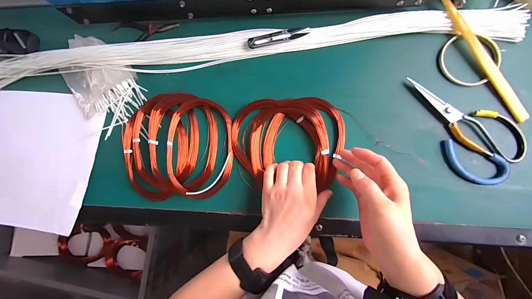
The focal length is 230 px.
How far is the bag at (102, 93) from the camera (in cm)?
41.8
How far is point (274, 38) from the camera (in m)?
0.374
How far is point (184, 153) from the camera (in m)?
0.362
